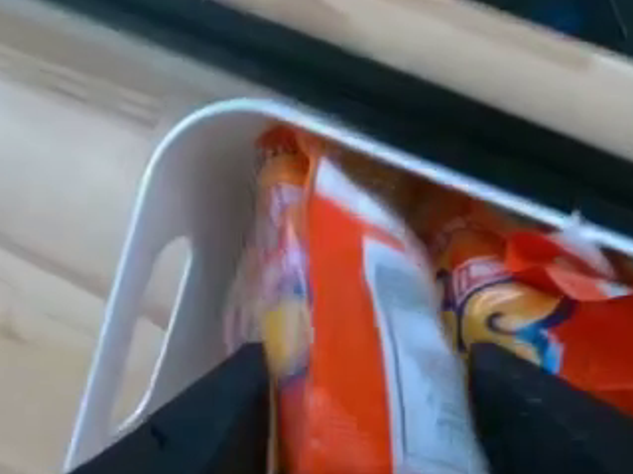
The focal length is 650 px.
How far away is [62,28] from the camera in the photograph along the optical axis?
228 mm

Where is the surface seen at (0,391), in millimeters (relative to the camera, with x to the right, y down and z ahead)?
(-128, 63, 259)

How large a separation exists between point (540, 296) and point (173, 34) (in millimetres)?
148

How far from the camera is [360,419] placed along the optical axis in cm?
8.5

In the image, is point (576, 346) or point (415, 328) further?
point (576, 346)

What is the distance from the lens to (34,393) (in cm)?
25.6

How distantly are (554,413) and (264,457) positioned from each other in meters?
0.039

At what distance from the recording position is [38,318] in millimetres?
250

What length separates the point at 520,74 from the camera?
18.4cm

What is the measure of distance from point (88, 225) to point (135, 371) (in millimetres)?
58

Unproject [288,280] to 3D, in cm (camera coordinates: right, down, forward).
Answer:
(-0.4, 0.7, 10.4)

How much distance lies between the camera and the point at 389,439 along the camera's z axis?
84mm

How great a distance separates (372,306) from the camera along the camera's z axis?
0.328 ft

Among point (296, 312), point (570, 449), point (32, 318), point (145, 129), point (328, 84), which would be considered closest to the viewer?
point (570, 449)

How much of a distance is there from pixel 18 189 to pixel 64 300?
45 mm

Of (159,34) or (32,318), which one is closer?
(159,34)

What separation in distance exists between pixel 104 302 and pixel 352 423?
178mm

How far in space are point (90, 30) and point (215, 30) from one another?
51 mm

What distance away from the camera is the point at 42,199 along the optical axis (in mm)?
241

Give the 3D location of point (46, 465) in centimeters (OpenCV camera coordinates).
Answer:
(-11.0, 9.3, 26.0)

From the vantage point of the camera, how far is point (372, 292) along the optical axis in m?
0.102

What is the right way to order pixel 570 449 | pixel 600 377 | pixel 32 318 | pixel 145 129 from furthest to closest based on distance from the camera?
1. pixel 32 318
2. pixel 145 129
3. pixel 600 377
4. pixel 570 449
